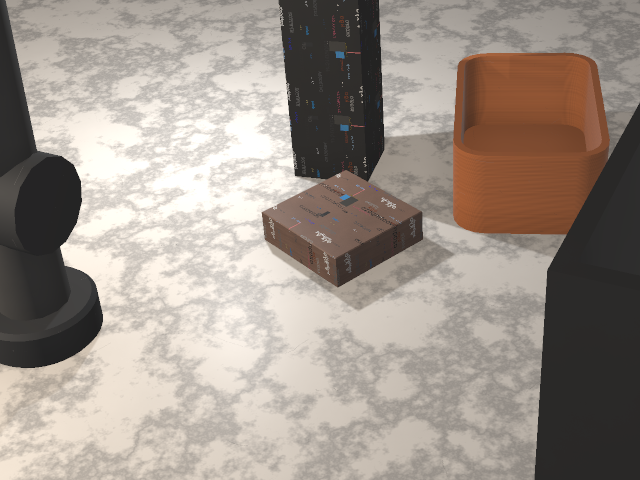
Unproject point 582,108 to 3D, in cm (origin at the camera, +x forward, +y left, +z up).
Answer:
(111.7, -26.5, 13.3)

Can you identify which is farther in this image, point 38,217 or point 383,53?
point 383,53

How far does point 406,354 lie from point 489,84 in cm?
37.5

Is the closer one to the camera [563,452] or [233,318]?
[563,452]

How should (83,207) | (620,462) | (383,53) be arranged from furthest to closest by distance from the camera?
(383,53), (83,207), (620,462)

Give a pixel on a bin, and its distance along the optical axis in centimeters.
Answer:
(526, 121), 114.7 centimeters

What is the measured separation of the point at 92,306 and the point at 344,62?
32.0 cm

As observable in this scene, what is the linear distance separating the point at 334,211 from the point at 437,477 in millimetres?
302

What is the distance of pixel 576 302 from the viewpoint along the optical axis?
0.584 meters

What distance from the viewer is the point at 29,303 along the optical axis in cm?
87.1

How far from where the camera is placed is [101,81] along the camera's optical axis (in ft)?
4.289

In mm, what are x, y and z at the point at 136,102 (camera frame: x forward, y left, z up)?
(1256, 209, 156)

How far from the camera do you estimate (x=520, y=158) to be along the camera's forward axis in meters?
0.948

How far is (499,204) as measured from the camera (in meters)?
0.977

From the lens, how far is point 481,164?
0.957 meters

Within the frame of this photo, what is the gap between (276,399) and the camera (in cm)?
83.5

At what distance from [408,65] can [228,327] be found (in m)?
0.500

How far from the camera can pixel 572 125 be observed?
1139 mm
